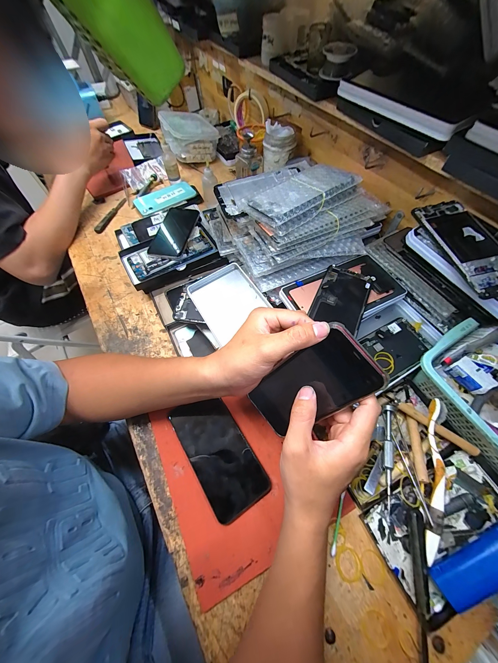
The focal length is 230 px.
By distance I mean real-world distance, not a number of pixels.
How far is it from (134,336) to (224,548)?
1.075 feet

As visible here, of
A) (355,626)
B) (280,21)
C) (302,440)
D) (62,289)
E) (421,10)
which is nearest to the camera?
(302,440)

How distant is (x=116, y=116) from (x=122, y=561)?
115.6 cm

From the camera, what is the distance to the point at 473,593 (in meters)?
0.22

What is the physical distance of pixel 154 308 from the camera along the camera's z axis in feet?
1.42

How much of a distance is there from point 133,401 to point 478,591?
0.40 m

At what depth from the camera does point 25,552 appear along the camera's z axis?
210 mm

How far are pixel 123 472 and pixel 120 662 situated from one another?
221 millimetres

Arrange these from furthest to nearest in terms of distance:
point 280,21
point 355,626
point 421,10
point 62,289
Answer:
point 62,289 → point 280,21 → point 421,10 → point 355,626

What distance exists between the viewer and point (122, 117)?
0.79 meters

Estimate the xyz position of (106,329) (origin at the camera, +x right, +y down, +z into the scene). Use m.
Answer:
(-0.254, -0.004, 0.412)

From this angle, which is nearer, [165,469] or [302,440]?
[302,440]

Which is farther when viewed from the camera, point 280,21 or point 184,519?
point 280,21

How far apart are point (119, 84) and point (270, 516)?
3.981 ft

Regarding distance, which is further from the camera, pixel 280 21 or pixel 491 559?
pixel 280 21

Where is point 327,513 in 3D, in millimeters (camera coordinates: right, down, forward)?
(72, 168, 213)

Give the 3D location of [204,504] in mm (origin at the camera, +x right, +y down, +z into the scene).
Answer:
(-55, 216, 287)

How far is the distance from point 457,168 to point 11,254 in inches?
27.58

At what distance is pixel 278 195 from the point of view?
0.33 m

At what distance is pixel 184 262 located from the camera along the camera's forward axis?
1.455 ft

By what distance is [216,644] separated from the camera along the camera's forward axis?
23.5cm

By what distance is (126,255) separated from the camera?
1.476 feet

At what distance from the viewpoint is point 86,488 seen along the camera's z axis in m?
0.31
